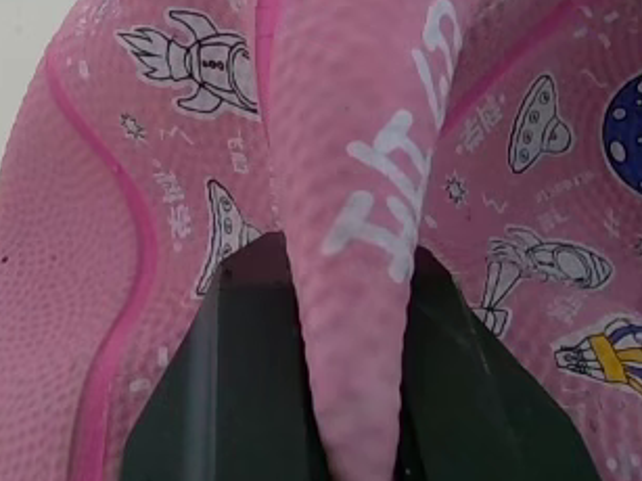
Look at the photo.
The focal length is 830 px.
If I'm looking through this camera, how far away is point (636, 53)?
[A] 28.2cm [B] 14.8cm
B

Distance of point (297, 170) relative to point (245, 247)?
1.8cm.

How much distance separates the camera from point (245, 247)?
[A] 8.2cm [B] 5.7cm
A

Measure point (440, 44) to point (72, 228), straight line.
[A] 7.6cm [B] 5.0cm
A

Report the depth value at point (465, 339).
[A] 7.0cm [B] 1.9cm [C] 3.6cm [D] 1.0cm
A

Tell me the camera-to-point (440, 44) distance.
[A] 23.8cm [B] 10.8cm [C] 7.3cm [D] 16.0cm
C

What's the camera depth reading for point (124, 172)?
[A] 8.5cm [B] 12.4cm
B

